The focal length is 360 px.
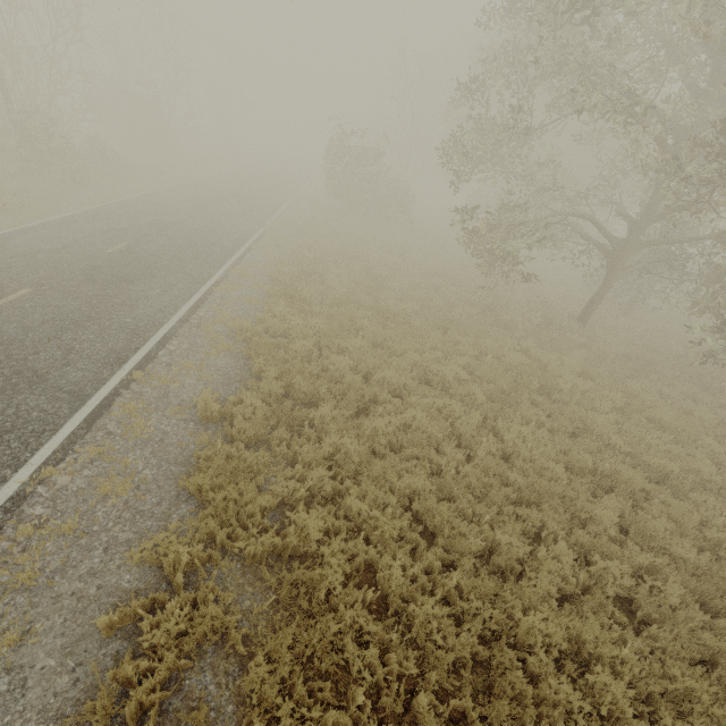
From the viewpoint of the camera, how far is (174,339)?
9.12 m

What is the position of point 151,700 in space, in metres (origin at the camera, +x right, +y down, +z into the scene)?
(-2.03, 3.24, 3.49)

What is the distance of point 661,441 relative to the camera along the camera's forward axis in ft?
30.4

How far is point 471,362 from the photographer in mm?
10672

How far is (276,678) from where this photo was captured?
4137 millimetres

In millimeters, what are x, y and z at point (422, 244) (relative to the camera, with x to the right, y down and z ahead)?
(3766, -7496, 22953)

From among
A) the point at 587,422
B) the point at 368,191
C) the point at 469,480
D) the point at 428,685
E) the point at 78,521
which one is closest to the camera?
the point at 428,685

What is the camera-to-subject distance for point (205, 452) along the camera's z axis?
616cm

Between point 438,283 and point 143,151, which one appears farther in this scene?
point 143,151

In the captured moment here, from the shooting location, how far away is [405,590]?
4848 mm

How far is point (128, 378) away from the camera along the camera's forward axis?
24.6ft

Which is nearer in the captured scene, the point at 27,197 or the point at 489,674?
the point at 489,674

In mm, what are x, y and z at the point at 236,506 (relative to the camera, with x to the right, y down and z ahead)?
(-1878, 2131, 5391)

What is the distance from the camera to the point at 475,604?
482 centimetres

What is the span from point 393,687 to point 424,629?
793 millimetres

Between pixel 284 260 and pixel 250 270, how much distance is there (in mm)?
1637

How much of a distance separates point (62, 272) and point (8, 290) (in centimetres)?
158

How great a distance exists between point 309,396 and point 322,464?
190cm

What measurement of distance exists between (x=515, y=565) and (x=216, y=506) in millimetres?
4664

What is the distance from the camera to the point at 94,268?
11.1 meters

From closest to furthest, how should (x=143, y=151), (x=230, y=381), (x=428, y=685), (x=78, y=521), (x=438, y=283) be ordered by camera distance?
(x=428, y=685), (x=78, y=521), (x=230, y=381), (x=438, y=283), (x=143, y=151)

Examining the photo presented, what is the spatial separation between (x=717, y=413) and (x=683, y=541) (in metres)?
6.46

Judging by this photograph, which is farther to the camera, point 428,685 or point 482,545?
point 482,545
